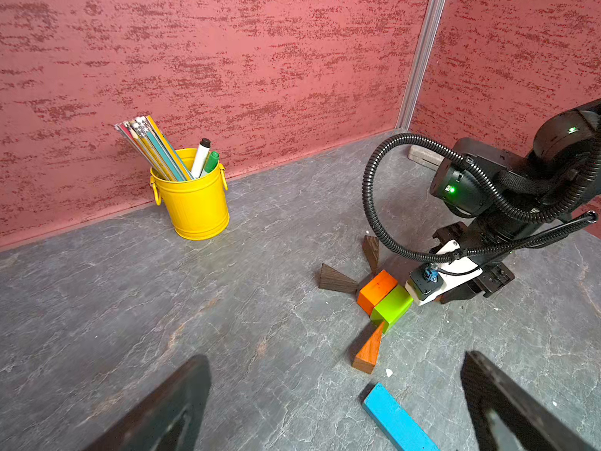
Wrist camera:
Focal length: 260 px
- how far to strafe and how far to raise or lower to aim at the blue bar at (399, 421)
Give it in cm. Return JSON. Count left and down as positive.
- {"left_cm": -7.0, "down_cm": 22.8}
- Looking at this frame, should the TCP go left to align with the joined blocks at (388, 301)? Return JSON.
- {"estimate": false}
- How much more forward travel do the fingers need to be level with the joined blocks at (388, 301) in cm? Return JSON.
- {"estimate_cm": 22.2}
